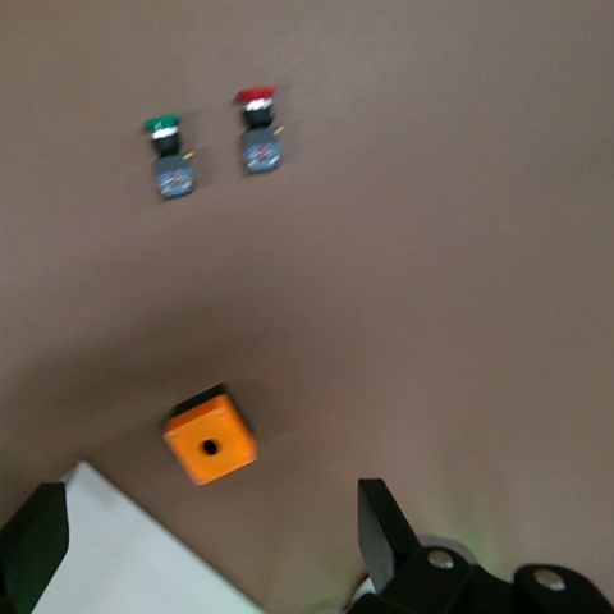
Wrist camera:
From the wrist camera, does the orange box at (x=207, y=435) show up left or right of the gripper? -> Left
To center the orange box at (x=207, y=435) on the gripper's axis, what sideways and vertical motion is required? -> Left 28 mm and down 125 mm
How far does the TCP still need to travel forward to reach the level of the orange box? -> About 376 mm
